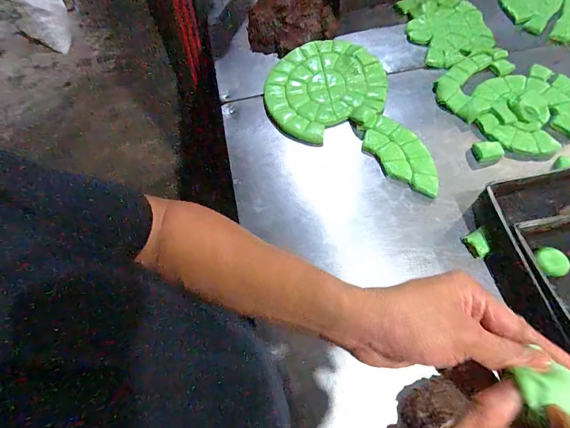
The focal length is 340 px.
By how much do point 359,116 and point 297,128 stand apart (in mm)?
139

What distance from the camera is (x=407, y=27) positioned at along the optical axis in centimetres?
89.9

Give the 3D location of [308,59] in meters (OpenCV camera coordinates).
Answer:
(0.059, -0.390, 0.850)

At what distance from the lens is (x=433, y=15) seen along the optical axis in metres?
0.89

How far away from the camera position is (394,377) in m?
0.50

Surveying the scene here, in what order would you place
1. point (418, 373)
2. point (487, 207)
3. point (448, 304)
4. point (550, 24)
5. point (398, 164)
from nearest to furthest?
1. point (448, 304)
2. point (418, 373)
3. point (487, 207)
4. point (398, 164)
5. point (550, 24)

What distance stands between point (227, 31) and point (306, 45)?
203 mm

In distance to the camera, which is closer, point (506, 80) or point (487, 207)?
point (487, 207)

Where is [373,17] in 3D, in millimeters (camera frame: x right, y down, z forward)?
(260, -576, 988)

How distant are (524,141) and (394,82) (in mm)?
311

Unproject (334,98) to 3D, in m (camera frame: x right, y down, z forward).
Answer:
(0.116, -0.268, 0.782)

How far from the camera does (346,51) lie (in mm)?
847

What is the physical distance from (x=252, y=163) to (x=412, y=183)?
330 millimetres

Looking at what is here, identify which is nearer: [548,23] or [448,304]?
[448,304]

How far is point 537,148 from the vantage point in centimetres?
70.1

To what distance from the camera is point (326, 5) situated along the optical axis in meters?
0.94

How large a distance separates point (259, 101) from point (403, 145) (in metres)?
0.35

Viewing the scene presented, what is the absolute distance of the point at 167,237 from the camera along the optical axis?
0.31 metres

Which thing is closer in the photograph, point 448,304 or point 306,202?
point 448,304

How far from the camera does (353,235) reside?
63.6cm

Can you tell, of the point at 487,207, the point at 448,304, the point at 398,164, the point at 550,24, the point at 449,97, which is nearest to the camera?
the point at 448,304

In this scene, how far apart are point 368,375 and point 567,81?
0.82m

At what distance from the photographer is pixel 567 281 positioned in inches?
21.80
